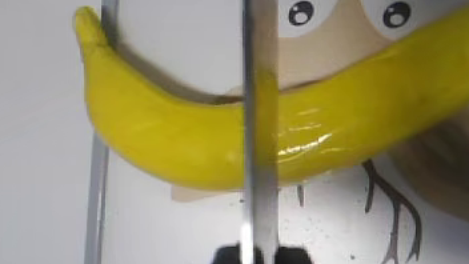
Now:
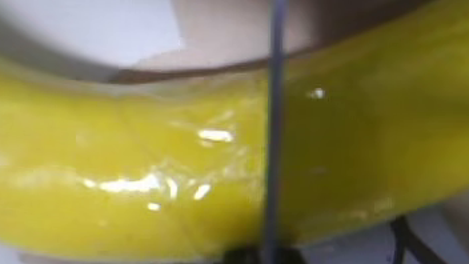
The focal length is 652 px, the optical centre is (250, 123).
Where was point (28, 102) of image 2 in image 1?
[178, 108]
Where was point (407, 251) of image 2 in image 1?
[375, 184]
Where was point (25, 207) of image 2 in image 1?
[179, 156]
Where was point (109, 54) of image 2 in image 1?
[215, 87]
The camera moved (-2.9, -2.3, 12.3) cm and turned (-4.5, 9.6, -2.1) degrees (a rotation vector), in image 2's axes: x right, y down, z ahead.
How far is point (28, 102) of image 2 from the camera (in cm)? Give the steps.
In image 1: (178, 108)
Lens distortion: small
Corrected for the turn = (178, 108) rotated by (4.5, -9.6, 2.1) degrees = (65, 50)
Parallax in y = 50 − 102 = -52 px
Pixels from centre = 50 − 123 = -73 px
Depth = (focal length × move down − pixels from centre × move ahead) / parallax = (652 × (-2.3) − (-73) × 12.3) / (-52) = (-1499.6 − (-897.9)) / (-52) = -601.7 / (-52) = 11.6 cm
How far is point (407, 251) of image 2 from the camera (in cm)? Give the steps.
In image 1: (375, 184)
Lens distortion: small
Corrected for the turn = (375, 184) rotated by (4.5, -9.6, 2.1) degrees = (263, 134)
Parallax in x = 263 − 407 = -144 px
Pixels from centre = 263 − 250 = 13 px
Depth = (focal length × move right − pixels from centre × move ahead) / parallax = (652 × (-2.9) − 13 × 12.3) / (-144) = (-1890.8 − 159.9) / (-144) = -2050.7 / (-144) = 14.2 cm
